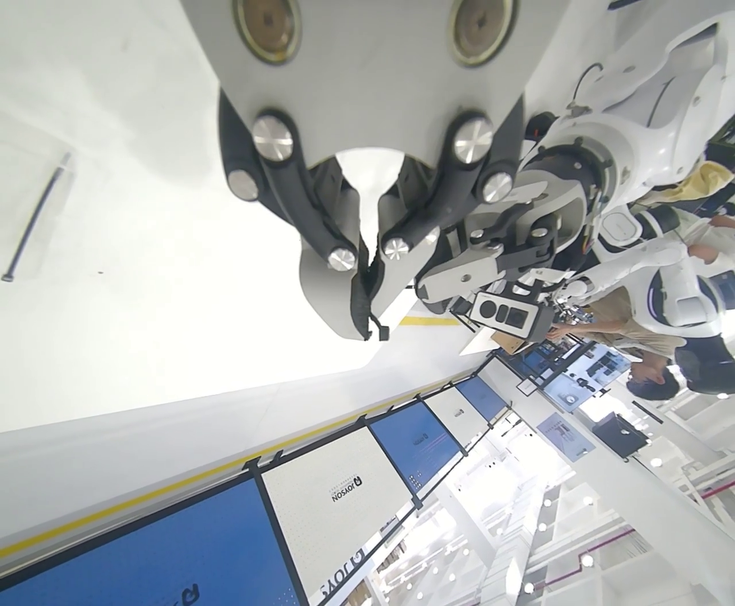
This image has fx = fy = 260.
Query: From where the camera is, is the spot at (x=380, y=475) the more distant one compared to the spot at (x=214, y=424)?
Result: Yes
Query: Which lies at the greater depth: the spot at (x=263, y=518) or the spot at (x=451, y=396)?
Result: The spot at (x=451, y=396)
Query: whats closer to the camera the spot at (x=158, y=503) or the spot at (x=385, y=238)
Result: The spot at (x=385, y=238)
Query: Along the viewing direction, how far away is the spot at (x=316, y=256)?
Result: Approximately 0.09 metres
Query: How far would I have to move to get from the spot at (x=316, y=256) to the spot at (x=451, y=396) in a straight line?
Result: Approximately 4.90 metres
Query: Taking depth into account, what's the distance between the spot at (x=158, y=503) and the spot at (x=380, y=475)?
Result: Approximately 1.96 metres
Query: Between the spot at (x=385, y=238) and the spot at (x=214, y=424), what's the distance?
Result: Approximately 1.94 metres
